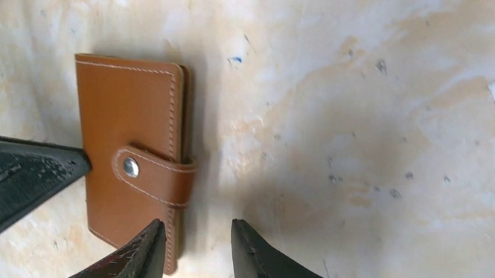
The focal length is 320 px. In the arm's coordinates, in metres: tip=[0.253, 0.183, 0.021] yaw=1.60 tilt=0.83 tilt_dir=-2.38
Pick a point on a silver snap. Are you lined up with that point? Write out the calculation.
Silver snap: at (130, 165)
Spot straight below the gripper: (216, 215)
Offset right in the image ≈ -0.039 m
Offset up in the image ≈ 0.023 m
Image right, in the arm's axes = (cos(yaw), sin(yaw)) = (cos(1.60), sin(1.60)) = (-0.029, 1.000)
Image up, in the arm's axes = (-sin(yaw), cos(yaw)) = (-1.000, -0.029)
Move = offset right × image right + offset up × image up = -0.039 × (-0.029, 1.000) + 0.023 × (-1.000, -0.029) = (-0.022, -0.040) m
Goal = tip + move = (0.253, 0.183) + (-0.022, -0.040) = (0.231, 0.143) m
Distance to move = √((-0.022)² + (-0.040)²) = 0.046 m
Lined up (within 0.02 m)? 0.046 ≥ 0.02, so no
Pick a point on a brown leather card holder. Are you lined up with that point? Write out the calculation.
Brown leather card holder: at (135, 96)
Spot straight below the gripper: (216, 215)
Offset right in the image ≈ -0.034 m
Offset up in the image ≈ 0.057 m
Image right, in the arm's axes = (cos(yaw), sin(yaw)) = (cos(1.60), sin(1.60)) = (-0.029, 1.000)
Image up, in the arm's axes = (-sin(yaw), cos(yaw)) = (-1.000, -0.029)
Move = offset right × image right + offset up × image up = -0.034 × (-0.029, 1.000) + 0.057 × (-1.000, -0.029) = (-0.056, -0.036) m
Goal = tip + move = (0.253, 0.183) + (-0.056, -0.036) = (0.197, 0.147) m
Distance to move = √((-0.056)² + (-0.036)²) = 0.067 m
Lined up (within 0.02 m)? 0.067 ≥ 0.02, so no
